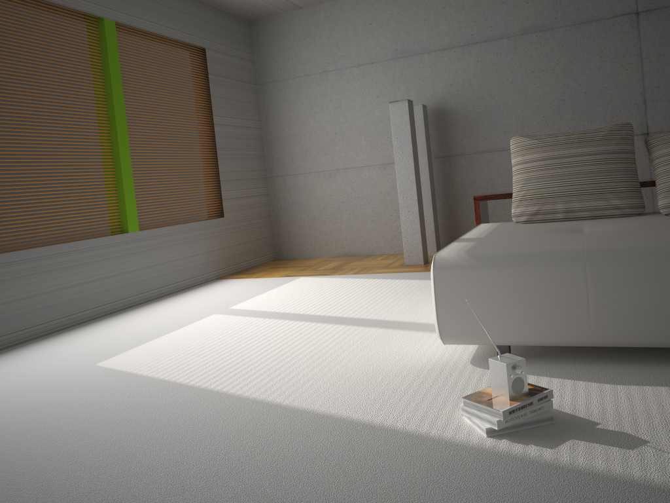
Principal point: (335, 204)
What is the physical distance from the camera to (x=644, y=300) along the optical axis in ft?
7.89

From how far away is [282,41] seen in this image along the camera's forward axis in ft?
24.2

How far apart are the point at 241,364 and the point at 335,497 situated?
150cm

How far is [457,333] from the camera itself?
2723mm

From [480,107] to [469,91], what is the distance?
8.7 inches

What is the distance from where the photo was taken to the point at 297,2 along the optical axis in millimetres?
6991

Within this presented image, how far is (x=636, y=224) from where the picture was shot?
316 cm

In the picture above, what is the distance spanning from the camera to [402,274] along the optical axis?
5.46 metres

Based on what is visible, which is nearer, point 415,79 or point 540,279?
point 540,279

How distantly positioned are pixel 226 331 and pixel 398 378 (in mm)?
1638

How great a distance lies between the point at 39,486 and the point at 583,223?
3.06 metres

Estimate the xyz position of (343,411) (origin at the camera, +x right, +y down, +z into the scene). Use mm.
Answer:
(33, 824, 2310)

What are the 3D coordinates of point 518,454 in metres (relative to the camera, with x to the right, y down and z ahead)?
(0.58, 0.78, 1.82)

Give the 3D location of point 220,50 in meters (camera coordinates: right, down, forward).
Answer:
(-1.35, -1.83, 6.86)

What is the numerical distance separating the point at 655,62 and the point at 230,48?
15.4ft

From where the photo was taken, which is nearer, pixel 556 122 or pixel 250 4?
pixel 556 122

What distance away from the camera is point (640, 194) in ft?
11.7

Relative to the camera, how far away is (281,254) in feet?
25.0

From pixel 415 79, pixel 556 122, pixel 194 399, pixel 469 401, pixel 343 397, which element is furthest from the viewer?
pixel 415 79

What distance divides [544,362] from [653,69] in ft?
14.5

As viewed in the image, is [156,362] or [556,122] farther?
[556,122]

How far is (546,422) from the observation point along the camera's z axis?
2.01 meters

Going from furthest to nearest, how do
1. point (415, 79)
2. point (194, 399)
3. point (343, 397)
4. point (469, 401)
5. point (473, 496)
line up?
point (415, 79) > point (194, 399) > point (343, 397) > point (469, 401) > point (473, 496)
